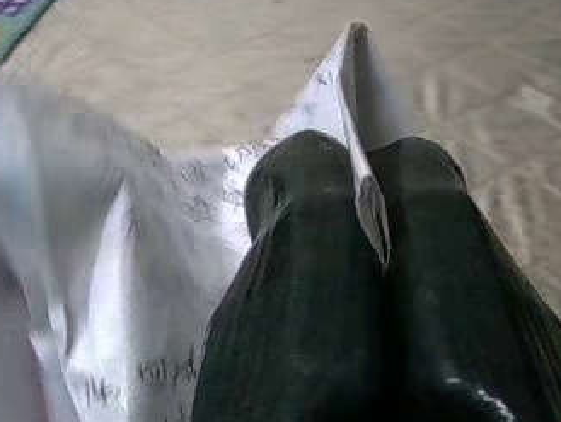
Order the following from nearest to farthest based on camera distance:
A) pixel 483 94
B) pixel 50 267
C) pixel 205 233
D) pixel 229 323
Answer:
pixel 229 323, pixel 50 267, pixel 205 233, pixel 483 94

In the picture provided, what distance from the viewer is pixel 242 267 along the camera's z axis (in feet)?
0.24

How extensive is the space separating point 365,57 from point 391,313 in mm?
55

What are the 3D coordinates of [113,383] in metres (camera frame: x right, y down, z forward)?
(-0.020, 0.021, 0.088)

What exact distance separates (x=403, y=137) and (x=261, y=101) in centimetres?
69.1

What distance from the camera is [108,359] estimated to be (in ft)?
0.29

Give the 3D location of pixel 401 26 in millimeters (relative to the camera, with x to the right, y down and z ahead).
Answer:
(155, -236, 878)

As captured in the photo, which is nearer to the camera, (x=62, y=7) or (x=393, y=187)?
(x=393, y=187)

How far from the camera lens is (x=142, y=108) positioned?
0.79 meters

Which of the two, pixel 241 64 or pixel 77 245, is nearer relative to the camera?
pixel 77 245

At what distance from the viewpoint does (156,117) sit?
0.77 m

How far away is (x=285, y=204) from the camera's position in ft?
0.25

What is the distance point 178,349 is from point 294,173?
29 mm

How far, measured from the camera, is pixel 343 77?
10.2 cm

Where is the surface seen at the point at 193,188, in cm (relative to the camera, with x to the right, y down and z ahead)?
(-1.5, -0.4, 12.2)

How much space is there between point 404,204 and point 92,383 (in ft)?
0.14

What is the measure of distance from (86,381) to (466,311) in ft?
0.16

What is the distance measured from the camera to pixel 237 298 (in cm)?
6.9

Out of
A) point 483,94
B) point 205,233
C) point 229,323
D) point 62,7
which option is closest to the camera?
point 229,323

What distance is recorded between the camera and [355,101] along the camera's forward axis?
4.00 inches

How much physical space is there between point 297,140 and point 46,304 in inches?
1.48

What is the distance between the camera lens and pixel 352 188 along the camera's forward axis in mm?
78

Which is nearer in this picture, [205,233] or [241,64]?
[205,233]
